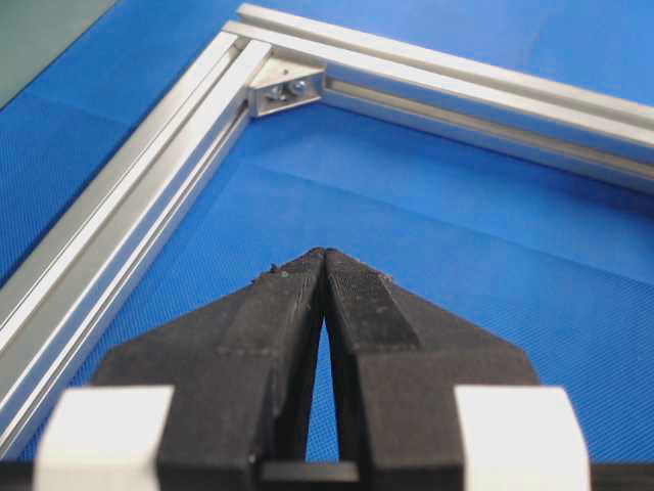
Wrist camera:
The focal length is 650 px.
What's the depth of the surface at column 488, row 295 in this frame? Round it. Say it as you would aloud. Eleven inches.
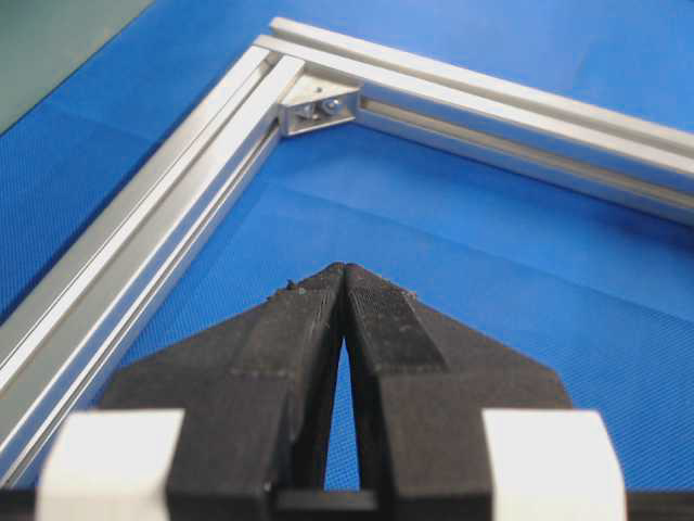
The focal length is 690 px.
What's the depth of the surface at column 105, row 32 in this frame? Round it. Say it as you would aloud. Fifteen inches.
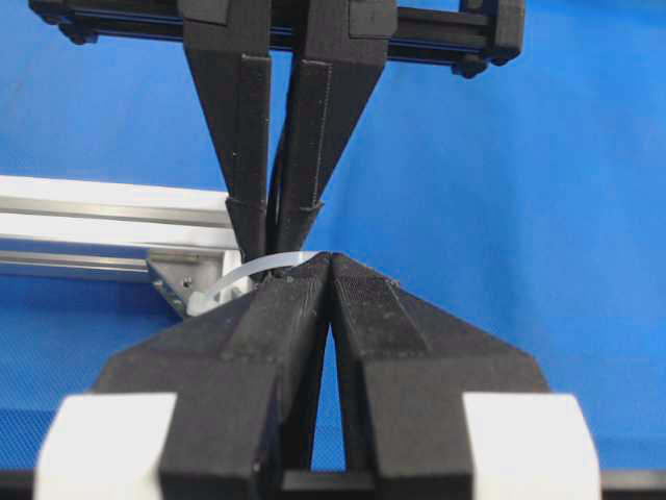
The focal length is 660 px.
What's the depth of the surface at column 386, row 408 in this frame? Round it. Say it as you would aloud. Three inches.
